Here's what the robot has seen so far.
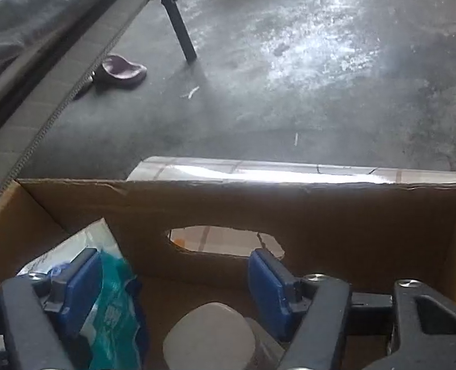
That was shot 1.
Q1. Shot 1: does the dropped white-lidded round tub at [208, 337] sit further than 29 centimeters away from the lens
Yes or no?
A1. No.

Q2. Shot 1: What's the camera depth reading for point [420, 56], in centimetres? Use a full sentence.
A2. From the lens, point [420, 56] is about 100.5 centimeters away.

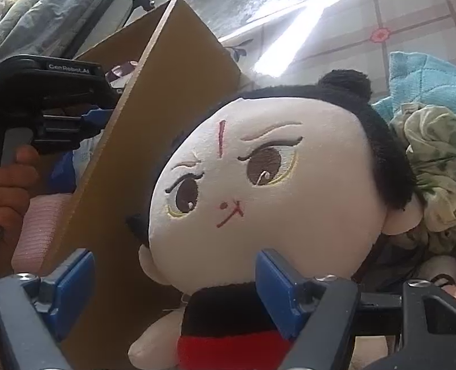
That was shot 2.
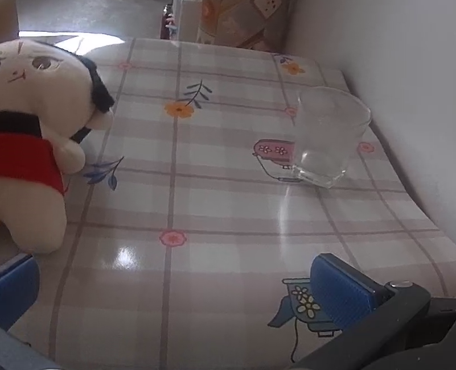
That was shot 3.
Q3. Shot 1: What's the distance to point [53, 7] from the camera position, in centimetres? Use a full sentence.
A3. Measured from the camera, point [53, 7] is 67.0 centimeters away.

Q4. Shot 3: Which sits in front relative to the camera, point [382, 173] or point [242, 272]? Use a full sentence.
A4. Between point [382, 173] and point [242, 272], the lens is nearest to point [242, 272].

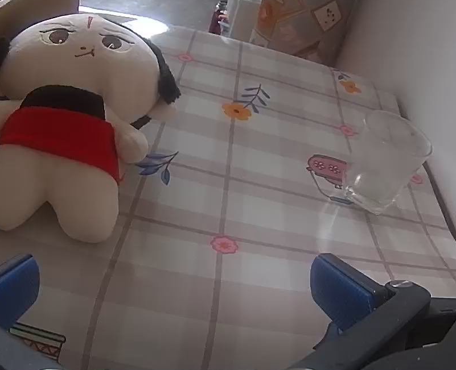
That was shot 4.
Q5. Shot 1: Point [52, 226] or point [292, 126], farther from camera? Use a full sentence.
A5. In terms of distance to the camera, between point [52, 226] and point [292, 126] the larger belongs to point [292, 126].

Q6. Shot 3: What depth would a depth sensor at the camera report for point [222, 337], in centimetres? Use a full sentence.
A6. Relative to the camera, point [222, 337] sits at a depth of 25.6 centimeters.

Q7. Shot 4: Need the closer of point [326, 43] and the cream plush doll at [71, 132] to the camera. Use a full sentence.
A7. The nearer to the camera, of point [326, 43] and the cream plush doll at [71, 132], is the cream plush doll at [71, 132].

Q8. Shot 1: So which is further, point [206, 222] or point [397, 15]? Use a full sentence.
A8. Between point [206, 222] and point [397, 15], the one lying at greater depth is point [397, 15].

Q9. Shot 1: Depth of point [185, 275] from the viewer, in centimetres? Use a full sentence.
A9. The distance from the camera to point [185, 275] is 28.9 centimeters.

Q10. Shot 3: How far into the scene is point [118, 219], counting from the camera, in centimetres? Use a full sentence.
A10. Point [118, 219] is at a depth of 33.3 centimeters.

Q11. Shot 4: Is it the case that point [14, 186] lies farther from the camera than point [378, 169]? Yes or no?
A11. No.

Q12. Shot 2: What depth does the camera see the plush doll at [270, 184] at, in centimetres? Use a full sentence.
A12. The camera is separated from the plush doll at [270, 184] by 18.4 centimeters.

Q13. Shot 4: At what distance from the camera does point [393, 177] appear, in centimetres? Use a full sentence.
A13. Point [393, 177] is at a depth of 37.6 centimeters.

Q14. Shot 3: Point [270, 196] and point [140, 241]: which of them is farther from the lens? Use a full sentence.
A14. Comparing point [270, 196] with point [140, 241], the object at greater depth is point [270, 196].

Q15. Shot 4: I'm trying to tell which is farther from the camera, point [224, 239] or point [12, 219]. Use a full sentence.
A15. Comparing point [12, 219] and point [224, 239], the more distant object is point [224, 239].

